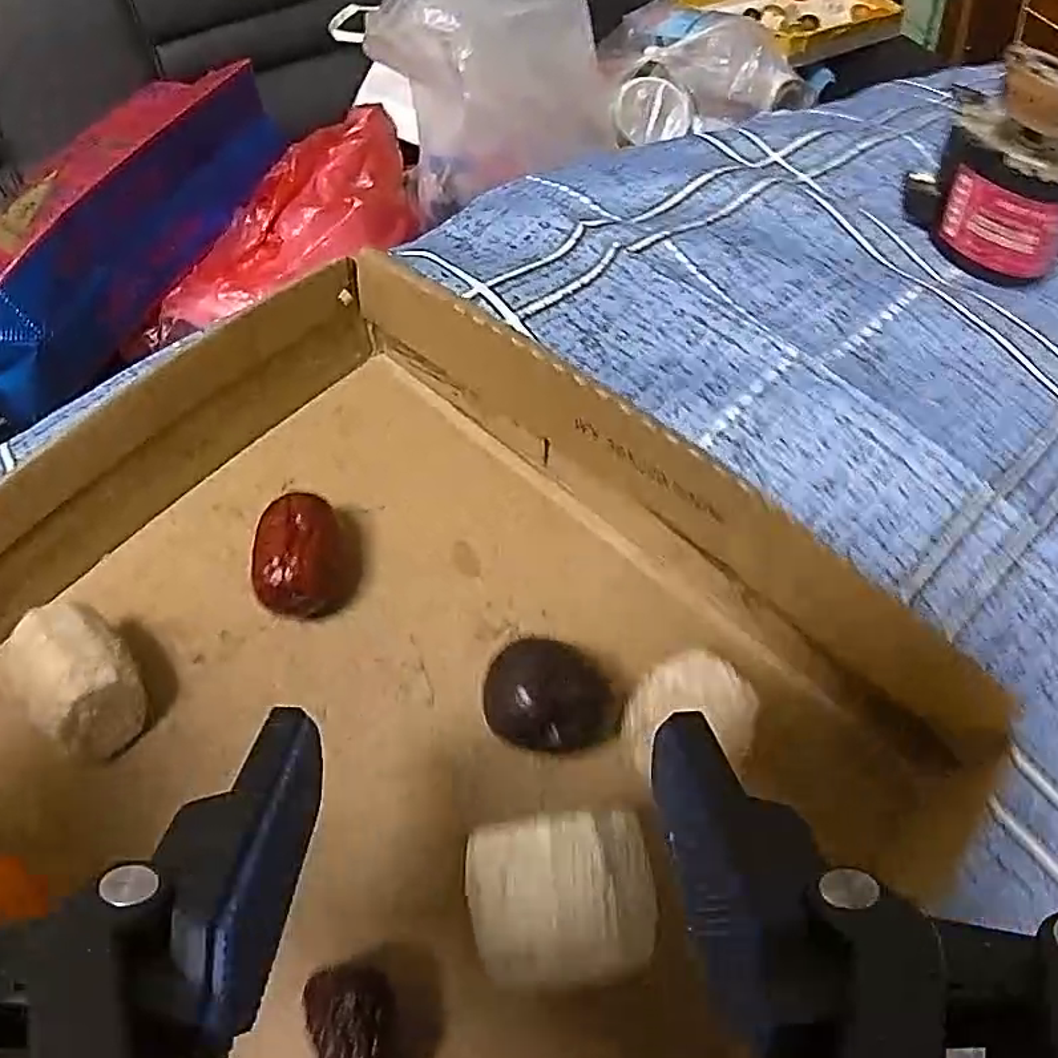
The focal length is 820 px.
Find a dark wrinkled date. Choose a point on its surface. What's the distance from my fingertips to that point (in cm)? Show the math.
Where the fingertips would meet: at (488, 741), depth ≈ 12.9 cm
Dark wrinkled date: at (298, 549), depth ≈ 18.2 cm
Forward = object depth - fingertip depth = 18.2 - 12.9 = 5.3 cm
Right of the fingertips ≈ -4.3 cm
Down from the fingertips ≈ -2.9 cm
Total distance = √(forward² + right² + down²) = √(5.3² + (-4.3)² + (-2.9)²) = 7.4 cm
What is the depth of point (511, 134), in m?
0.613
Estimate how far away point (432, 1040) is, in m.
0.137
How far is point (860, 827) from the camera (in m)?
0.156
